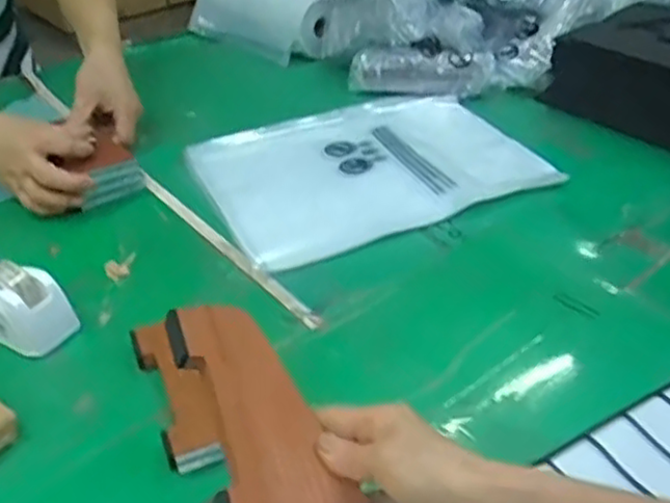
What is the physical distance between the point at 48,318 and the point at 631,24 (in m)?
0.798

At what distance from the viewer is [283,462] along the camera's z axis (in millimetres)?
402

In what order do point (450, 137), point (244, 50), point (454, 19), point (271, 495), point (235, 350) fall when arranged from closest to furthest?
point (271, 495)
point (235, 350)
point (450, 137)
point (454, 19)
point (244, 50)

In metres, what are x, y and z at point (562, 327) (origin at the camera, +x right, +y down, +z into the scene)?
(0.194, 0.065, 0.604)

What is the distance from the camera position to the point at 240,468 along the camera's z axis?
0.395 meters

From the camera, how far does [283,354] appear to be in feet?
1.954

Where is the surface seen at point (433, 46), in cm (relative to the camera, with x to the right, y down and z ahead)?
(13.7, -28.4, 98.7)

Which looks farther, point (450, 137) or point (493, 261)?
point (450, 137)

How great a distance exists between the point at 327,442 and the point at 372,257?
0.307m

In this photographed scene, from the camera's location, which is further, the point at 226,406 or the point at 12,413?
the point at 12,413

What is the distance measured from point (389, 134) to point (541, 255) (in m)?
0.283

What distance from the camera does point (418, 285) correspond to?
66.5 centimetres

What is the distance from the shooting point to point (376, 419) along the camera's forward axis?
0.400m

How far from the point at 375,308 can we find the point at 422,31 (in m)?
0.489

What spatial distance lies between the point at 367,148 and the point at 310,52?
32.2 centimetres

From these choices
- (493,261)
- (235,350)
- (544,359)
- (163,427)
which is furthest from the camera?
(493,261)

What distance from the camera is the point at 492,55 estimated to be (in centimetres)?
99.1

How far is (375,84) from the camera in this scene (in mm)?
997

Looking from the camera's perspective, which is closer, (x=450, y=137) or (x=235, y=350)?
(x=235, y=350)

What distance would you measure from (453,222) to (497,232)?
0.162ft

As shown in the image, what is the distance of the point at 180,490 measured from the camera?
1.590ft

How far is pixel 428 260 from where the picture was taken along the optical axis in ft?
2.270

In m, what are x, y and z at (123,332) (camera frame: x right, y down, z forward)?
(-0.186, 0.071, 0.629)
